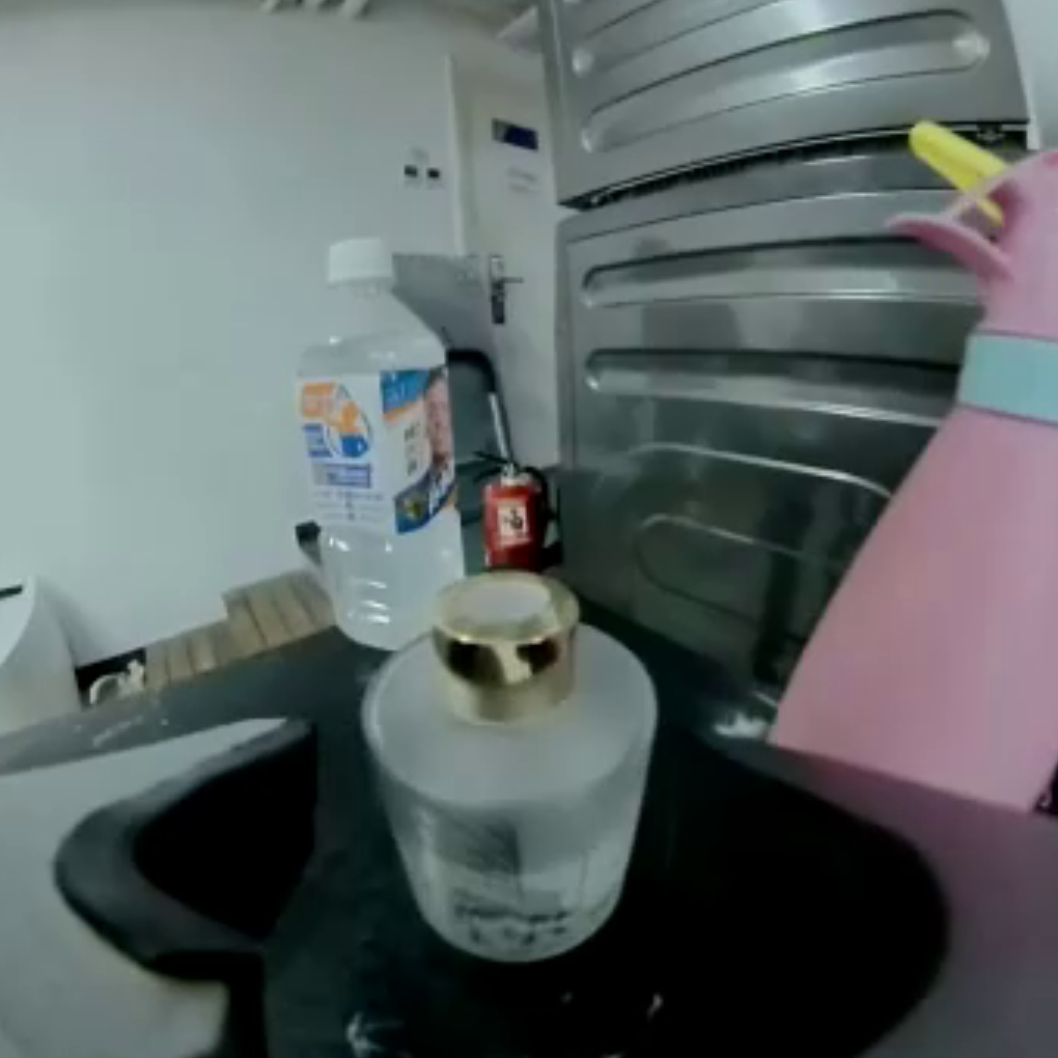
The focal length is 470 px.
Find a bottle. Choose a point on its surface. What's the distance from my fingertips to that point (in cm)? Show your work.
Where the fingertips would meet: pixel (454, 718), depth ≈ 10.7 cm
Bottle: pixel (371, 381), depth ≈ 19.6 cm
Forward = object depth - fingertip depth = 19.6 - 10.7 = 8.9 cm
Right of the fingertips ≈ -4.1 cm
Down from the fingertips ≈ -10.3 cm
Straight-line distance = sqrt(forward^2 + right^2 + down^2) = sqrt(8.9^2 + (-4.1)^2 + (-10.3)^2) = 14.2 cm
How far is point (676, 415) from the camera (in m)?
0.480
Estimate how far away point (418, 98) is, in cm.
175.0
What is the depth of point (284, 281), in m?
1.637
